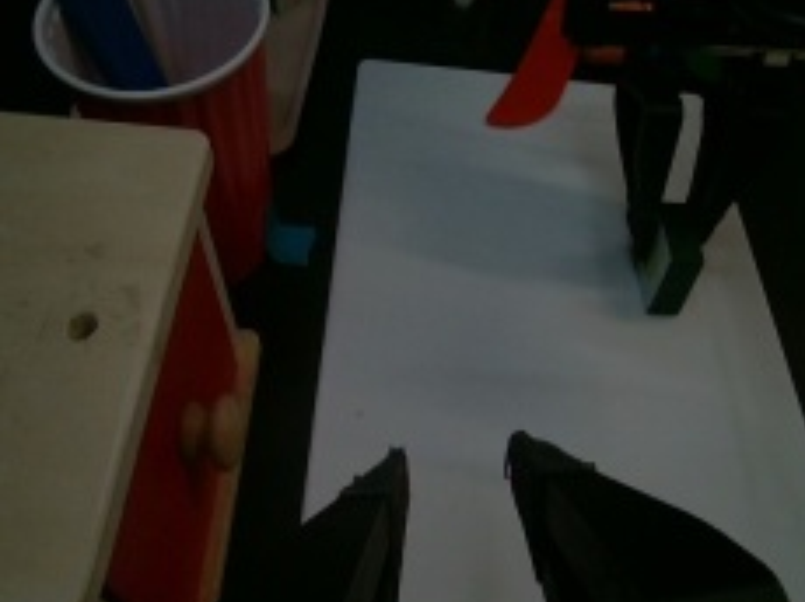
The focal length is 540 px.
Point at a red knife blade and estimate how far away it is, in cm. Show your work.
Location: (544, 75)
Edge pixels: (525, 50), (569, 73)
Apparent size = sqrt((569 - 525)^2 + (73 - 50)^2) = 50 px
Physical size ≈ 3.8 cm
Distance from the camera = focal length * physical size / apparent size = 540 * 3.8 / 50 = 41.0 cm
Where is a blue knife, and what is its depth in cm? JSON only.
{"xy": [113, 5], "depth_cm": 24.5}
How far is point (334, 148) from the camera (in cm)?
37.5
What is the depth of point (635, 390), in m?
0.30
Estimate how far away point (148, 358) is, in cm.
16.1
